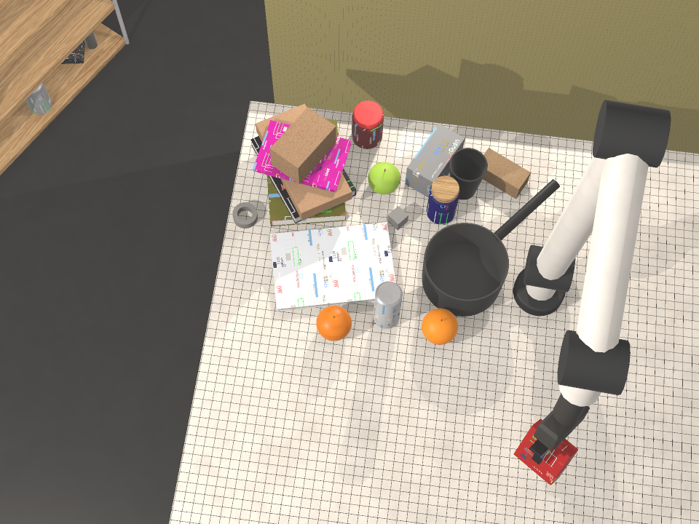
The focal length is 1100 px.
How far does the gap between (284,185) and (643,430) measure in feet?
2.874

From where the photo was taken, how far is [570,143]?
7.884 ft

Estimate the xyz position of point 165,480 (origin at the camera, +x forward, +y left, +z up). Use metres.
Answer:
(2.799, 0.469, -0.558)

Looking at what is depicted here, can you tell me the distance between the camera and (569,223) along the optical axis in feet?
5.924

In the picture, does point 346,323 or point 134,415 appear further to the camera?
point 134,415

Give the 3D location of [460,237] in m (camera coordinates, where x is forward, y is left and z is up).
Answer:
(2.277, -0.230, 0.051)

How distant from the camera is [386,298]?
2.113m

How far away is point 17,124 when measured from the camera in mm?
3181

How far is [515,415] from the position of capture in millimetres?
2162

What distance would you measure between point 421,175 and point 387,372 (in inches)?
16.38

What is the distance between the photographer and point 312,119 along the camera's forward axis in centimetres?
222.7

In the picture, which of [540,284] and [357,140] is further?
[357,140]

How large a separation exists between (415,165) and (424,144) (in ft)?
0.179

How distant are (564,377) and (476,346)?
690 mm

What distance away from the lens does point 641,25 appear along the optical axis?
2.434 meters

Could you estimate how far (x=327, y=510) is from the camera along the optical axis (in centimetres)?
208.6

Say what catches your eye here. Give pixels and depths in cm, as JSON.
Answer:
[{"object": "cup", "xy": [467, 169], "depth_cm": 233.7}, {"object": "pot", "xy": [472, 261], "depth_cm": 228.6}]
